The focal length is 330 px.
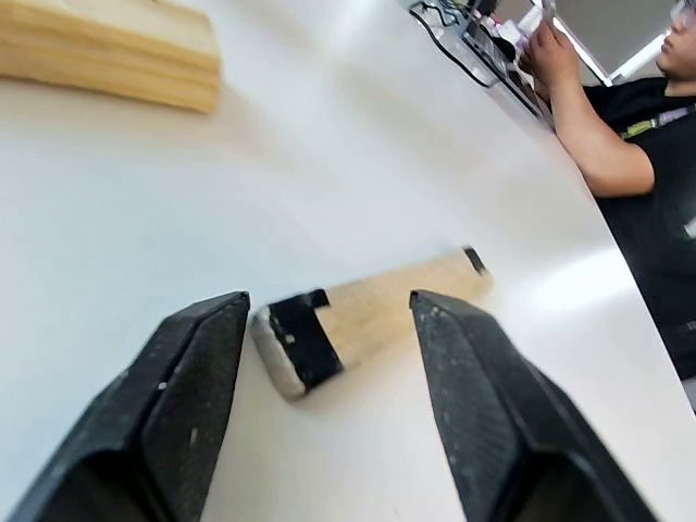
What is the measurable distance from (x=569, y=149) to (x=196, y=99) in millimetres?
737

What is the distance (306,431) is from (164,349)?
5.0 centimetres

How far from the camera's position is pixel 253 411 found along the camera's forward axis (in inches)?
3.57

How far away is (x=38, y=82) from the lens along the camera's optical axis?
0.107 m

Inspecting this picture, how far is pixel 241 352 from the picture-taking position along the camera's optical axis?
97 millimetres

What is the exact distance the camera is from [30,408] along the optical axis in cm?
6.9

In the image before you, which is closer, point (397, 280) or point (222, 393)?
point (222, 393)

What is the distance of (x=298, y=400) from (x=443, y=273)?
97 millimetres

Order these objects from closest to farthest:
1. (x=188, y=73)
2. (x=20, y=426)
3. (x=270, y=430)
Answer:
(x=20, y=426) → (x=270, y=430) → (x=188, y=73)

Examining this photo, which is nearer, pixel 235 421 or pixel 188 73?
pixel 235 421

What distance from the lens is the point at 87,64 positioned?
0.107 meters

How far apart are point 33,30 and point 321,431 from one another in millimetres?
145

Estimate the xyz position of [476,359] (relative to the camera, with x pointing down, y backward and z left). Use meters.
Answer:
(0.015, -0.063, -0.026)

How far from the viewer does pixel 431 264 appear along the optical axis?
15.9 centimetres

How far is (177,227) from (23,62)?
67 mm

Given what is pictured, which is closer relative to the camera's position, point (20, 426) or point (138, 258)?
point (20, 426)

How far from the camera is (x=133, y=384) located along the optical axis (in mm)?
58

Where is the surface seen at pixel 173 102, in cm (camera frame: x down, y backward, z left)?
(-7.0, -13.1, 6.6)

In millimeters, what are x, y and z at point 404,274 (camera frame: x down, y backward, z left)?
(-2, -141, -27)

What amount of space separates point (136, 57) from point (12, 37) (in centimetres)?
3.4

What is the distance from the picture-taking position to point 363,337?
0.364 ft

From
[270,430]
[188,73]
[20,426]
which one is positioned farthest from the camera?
[188,73]

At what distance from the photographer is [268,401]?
9.4 cm
